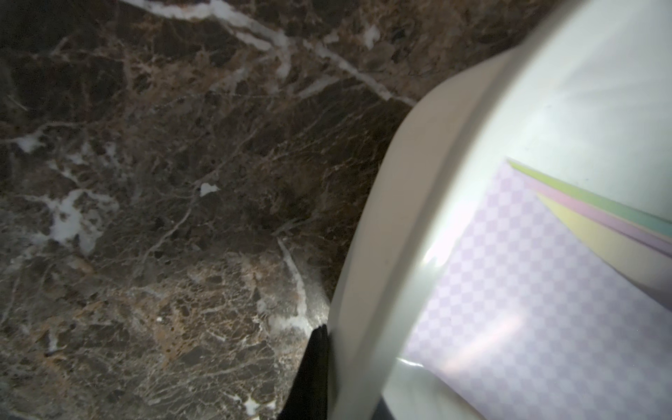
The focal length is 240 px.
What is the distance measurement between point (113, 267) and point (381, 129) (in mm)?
145

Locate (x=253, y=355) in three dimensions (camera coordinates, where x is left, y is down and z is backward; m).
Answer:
(0.042, 0.079, -0.131)

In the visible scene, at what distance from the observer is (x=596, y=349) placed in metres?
0.131

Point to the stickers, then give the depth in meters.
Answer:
[527, 272], 0.121 meters

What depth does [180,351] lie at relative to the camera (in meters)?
0.126

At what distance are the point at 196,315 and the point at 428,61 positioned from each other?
16.6 centimetres

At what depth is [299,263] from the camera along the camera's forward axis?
0.405 feet

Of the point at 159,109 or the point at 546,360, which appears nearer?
the point at 159,109

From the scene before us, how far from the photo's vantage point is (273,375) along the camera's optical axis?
135 mm

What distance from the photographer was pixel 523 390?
0.132m

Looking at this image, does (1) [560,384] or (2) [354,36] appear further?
(1) [560,384]

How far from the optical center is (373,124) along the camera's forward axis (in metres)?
0.114

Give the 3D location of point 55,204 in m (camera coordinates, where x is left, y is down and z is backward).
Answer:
(0.124, 0.000, -0.106)

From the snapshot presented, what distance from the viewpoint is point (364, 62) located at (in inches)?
4.26

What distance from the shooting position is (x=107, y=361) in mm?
123

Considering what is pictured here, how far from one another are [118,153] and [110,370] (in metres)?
0.108
